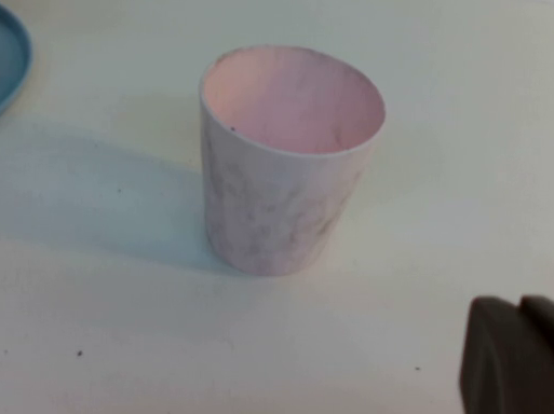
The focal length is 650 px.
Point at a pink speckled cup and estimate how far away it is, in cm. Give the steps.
Location: (293, 116)
Opposite edges: (293, 47), (293, 272)
Size in the image = 272 - 47 = 225 px
Physical size ~ 10.6 cm
Depth = focal length * physical size / size in the image = 650 * 10.6 / 225 = 30.6 cm
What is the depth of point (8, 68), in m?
0.406
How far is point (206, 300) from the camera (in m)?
0.300
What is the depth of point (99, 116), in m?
0.388
